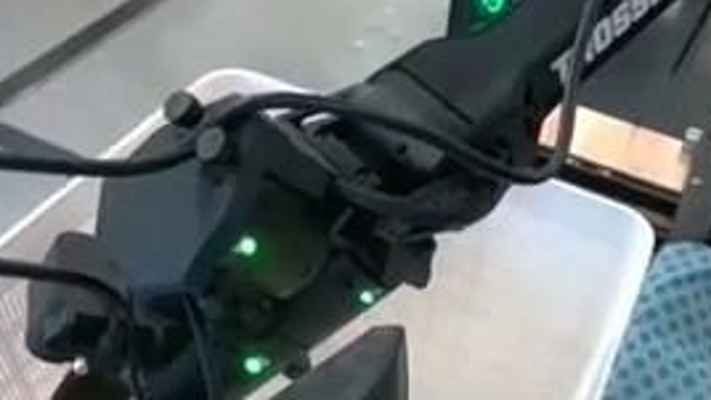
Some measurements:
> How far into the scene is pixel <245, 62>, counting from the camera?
2374 millimeters from the camera.
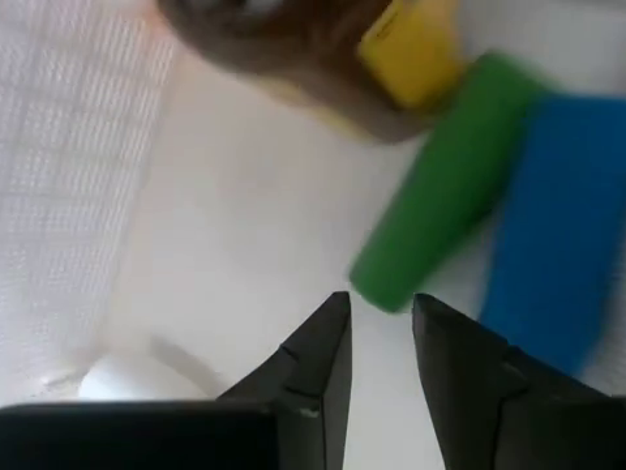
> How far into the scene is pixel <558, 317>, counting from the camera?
125 millimeters from the camera.
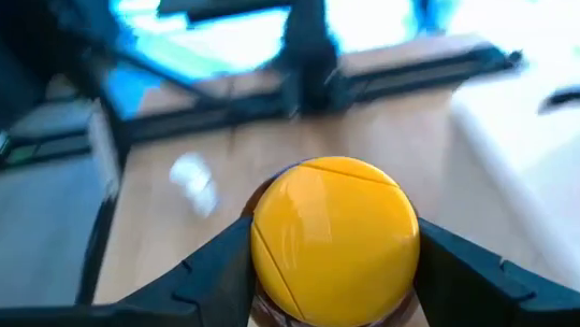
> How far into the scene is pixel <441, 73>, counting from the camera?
669 millimeters from the camera.
